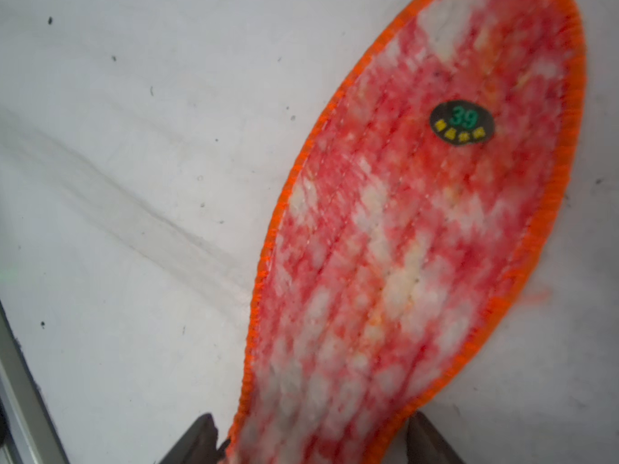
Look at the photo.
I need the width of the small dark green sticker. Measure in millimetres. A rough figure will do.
16 millimetres
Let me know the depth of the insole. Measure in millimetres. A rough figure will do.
87 millimetres
